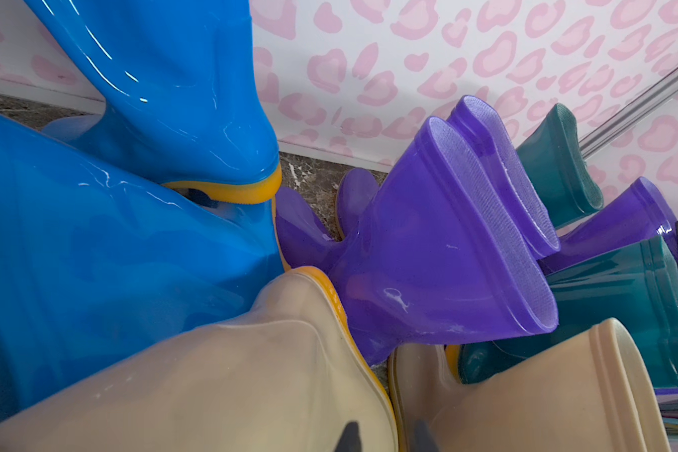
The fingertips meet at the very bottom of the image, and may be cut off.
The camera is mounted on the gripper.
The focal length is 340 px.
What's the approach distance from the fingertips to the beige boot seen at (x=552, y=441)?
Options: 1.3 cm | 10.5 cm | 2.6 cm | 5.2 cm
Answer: 10.5 cm
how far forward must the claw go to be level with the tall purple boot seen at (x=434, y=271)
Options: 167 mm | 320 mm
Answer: 167 mm
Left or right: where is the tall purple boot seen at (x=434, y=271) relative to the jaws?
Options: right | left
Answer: right
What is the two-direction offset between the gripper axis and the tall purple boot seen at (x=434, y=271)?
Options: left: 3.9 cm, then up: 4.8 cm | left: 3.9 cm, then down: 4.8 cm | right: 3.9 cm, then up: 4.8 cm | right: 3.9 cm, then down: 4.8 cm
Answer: right: 3.9 cm, then down: 4.8 cm
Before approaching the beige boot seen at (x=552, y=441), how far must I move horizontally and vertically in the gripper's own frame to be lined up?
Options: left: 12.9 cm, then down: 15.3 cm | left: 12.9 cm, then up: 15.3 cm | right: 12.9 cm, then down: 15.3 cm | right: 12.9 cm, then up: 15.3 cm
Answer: right: 12.9 cm, then down: 15.3 cm
